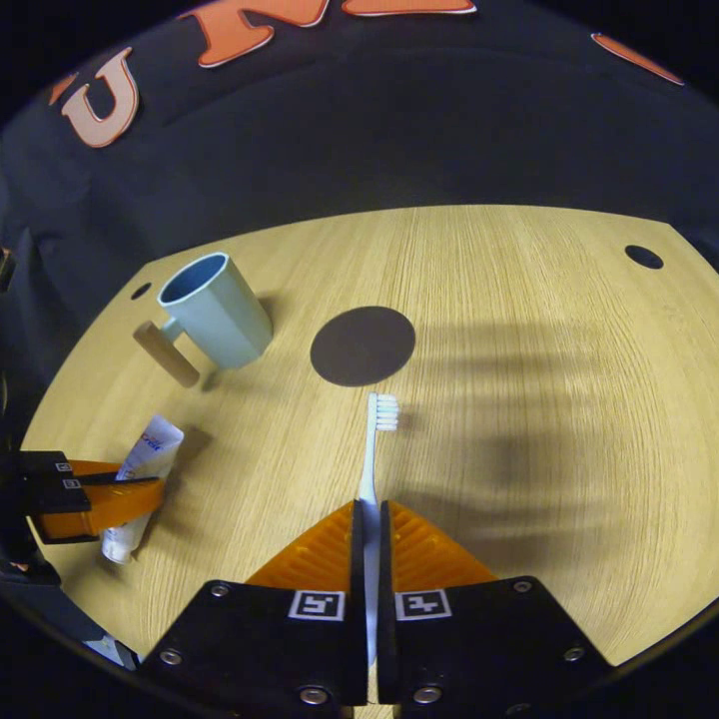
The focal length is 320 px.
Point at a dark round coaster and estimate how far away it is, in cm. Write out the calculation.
Location: (365, 341)
Edge pixels: (312, 346), (413, 346)
Apparent size = 413 - 312 = 101 px
Actual size: about 8.9 cm
Distance = focal length * actual size / apparent size = 320 * 8.9 / 101 = 28.2 cm
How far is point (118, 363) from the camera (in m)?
0.365
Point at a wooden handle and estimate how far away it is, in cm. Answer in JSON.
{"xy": [148, 336], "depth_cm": 20.3}
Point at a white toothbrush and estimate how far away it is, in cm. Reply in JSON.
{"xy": [383, 405], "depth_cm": 17.8}
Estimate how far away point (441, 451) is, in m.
0.196
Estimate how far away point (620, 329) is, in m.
0.213
